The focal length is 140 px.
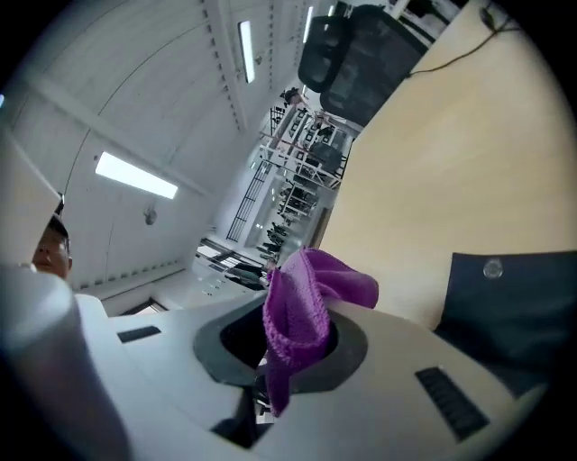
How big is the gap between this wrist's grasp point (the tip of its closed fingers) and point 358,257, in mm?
237

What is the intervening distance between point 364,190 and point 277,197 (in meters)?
3.514

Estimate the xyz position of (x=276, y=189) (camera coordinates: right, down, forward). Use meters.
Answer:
(-0.291, -1.054, 3.721)

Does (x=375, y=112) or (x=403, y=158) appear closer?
(x=403, y=158)

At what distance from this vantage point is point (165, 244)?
2.151 m

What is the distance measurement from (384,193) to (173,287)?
3.331 m

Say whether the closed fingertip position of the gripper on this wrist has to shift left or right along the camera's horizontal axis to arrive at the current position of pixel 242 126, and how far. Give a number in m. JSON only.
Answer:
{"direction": "left", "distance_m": 1.037}

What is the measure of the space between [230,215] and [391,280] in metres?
3.966

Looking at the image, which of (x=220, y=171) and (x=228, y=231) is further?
(x=228, y=231)

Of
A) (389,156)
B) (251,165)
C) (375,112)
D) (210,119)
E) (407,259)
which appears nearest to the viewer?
(407,259)

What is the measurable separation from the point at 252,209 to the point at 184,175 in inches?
77.86

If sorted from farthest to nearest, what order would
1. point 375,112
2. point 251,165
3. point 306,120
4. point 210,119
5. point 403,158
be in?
1. point 251,165
2. point 306,120
3. point 210,119
4. point 375,112
5. point 403,158

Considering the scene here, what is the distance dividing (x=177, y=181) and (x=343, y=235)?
8.399ft

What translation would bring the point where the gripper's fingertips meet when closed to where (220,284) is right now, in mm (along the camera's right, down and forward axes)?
(-1275, 1050, 2274)

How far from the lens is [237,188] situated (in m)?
3.612

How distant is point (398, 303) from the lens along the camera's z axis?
5.40 inches

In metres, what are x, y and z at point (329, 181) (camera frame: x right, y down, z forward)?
(1.046, -1.124, 3.167)

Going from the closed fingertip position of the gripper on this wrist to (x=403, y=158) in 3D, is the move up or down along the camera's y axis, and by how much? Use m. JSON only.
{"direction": "up", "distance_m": 0.203}

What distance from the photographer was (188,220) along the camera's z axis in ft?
8.541

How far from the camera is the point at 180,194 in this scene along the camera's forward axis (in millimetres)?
2115

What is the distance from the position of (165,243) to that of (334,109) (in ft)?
10.466

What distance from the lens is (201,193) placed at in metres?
2.645

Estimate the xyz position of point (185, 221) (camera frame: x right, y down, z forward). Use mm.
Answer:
(-2153, -112, 2513)

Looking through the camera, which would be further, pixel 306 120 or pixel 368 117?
pixel 306 120

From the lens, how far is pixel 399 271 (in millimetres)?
160

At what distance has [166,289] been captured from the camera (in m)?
1.965

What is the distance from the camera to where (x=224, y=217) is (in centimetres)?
370.0
